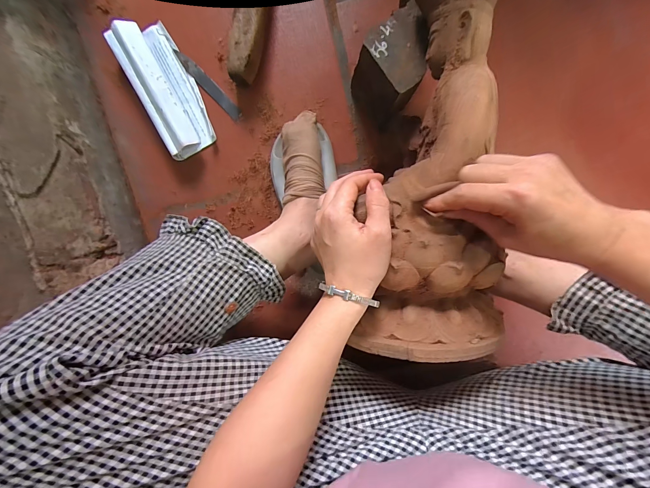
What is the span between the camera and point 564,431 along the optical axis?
0.283 metres

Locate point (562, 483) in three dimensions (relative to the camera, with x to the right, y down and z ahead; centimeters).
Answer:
(21.1, 21.3, 26.7)

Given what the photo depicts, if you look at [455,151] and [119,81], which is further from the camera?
[119,81]

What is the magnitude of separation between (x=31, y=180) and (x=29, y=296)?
0.182 m

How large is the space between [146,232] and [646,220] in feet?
2.065

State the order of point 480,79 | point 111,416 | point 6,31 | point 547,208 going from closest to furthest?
1. point 547,208
2. point 111,416
3. point 480,79
4. point 6,31

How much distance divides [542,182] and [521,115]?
0.354 metres

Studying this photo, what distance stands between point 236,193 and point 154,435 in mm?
358

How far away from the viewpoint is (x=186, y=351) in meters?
0.320

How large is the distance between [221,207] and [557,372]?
513mm

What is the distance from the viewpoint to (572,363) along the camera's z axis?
34.1cm

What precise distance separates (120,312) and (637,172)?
0.736m

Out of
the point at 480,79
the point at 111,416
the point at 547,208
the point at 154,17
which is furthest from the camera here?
the point at 154,17

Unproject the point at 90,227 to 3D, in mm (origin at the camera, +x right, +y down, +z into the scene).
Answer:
(-343, -25, 440)

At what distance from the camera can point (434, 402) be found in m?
0.350

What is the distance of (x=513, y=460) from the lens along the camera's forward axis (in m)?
0.284

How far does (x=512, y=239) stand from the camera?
24.7 cm

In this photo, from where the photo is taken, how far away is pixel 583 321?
0.336m

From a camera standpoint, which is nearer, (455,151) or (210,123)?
(455,151)

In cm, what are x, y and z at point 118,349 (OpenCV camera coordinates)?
(-18.0, 9.2, 26.2)

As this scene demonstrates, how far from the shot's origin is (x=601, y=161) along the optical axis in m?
0.482

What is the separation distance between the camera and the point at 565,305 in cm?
34.4

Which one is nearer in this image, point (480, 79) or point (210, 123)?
point (480, 79)
